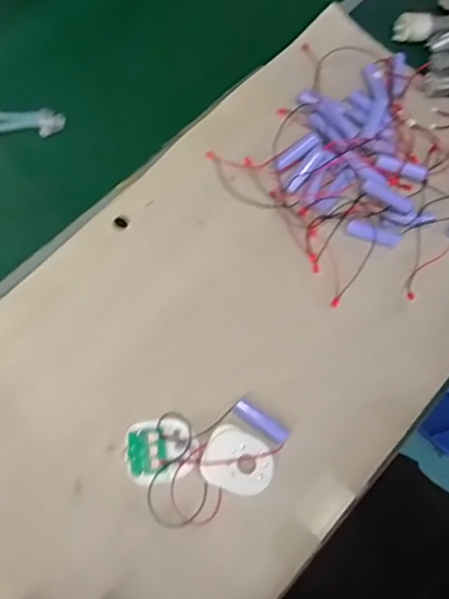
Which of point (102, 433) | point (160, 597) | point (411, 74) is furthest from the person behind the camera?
point (411, 74)

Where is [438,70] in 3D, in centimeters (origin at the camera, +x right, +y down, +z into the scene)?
(22.7, -24.3, 61.6)

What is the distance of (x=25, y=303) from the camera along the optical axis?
47.7 centimetres

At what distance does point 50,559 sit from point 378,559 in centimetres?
28.2

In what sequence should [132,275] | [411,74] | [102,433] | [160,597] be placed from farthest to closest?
1. [411,74]
2. [132,275]
3. [102,433]
4. [160,597]

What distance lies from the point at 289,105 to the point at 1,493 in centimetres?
45.5

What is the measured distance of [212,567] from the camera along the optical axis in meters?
0.426

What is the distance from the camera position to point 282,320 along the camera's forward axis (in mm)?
528

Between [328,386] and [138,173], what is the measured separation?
0.877 ft

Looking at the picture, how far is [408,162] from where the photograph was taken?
0.568 metres

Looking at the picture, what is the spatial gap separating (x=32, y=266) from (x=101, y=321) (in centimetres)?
7.7

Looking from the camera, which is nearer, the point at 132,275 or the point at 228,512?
the point at 228,512

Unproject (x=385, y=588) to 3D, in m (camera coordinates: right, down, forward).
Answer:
(0.140, 0.250, 0.487)

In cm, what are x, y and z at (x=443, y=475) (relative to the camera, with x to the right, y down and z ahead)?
(48.5, 38.9, 125.8)

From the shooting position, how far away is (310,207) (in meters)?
0.542

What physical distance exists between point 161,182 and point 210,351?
0.167 m

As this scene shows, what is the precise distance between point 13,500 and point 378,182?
0.424 metres

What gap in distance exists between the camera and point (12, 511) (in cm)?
42.9

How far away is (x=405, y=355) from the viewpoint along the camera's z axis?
0.512 m

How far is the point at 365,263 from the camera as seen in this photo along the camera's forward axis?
0.532m

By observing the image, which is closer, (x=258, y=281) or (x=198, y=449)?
(x=198, y=449)

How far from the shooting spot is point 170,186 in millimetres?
540

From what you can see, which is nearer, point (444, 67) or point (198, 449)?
point (198, 449)
